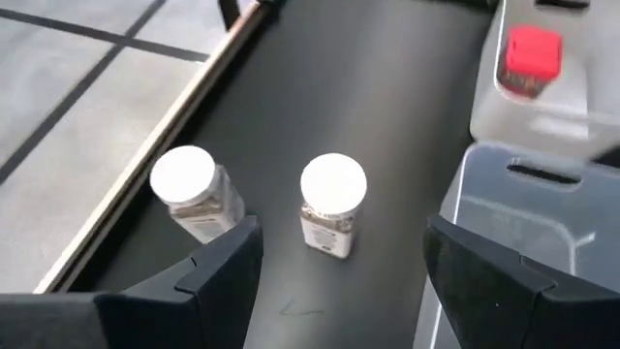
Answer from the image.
Q: From this vantage point, how far off is the point at [4, 187]? Answer in a sentence.
A: The scene depth at the point at [4, 187] is 1.43 m.
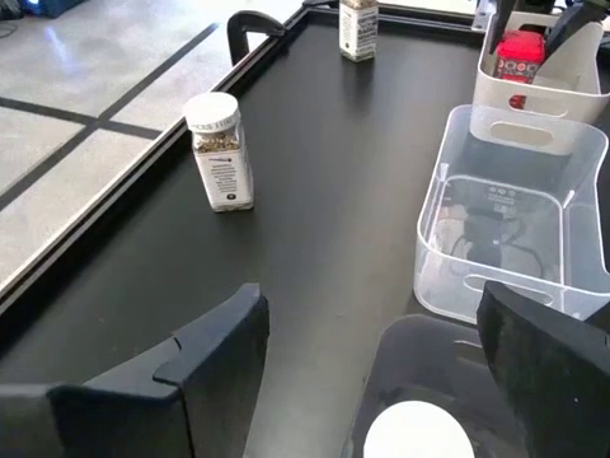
Q: From this vantage point, how far off is the point at [578, 276]? Answer in a sentence.
A: The scene depth at the point at [578, 276] is 0.34 m.
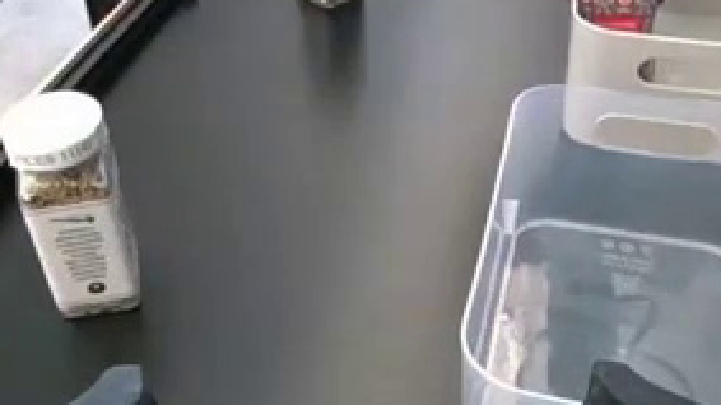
Q: From this vantage point, how far off is the point at [447, 291]? Answer in a sentence.
A: The scene depth at the point at [447, 291] is 0.45 m.
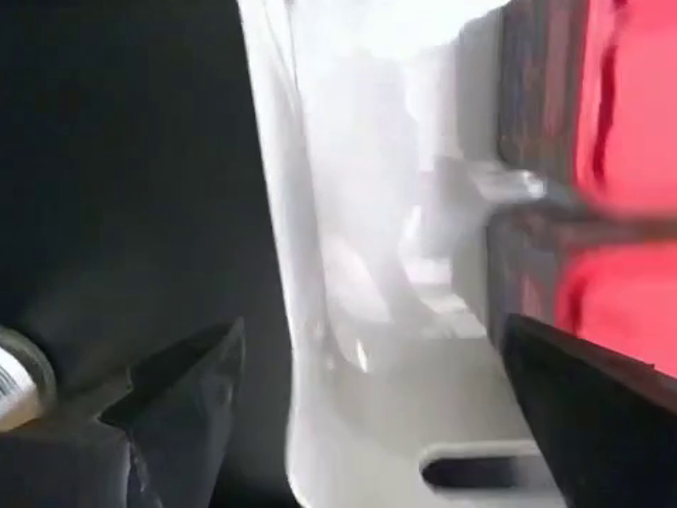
Q: From this vantage point, how far off is the point at [275, 347]? Answer in a sentence.
A: The scene depth at the point at [275, 347] is 0.22 m.
